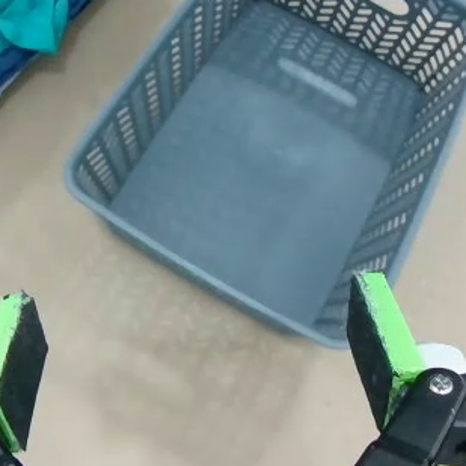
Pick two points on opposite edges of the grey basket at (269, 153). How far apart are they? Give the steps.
Physical span ≈ 22.1 cm
Opposite edges: (156, 42), (430, 195)
Apparent span = √((430 − 156)² + (195 − 42)²) = 314 px
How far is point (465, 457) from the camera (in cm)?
8.8
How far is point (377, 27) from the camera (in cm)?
49.7
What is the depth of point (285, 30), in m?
0.537
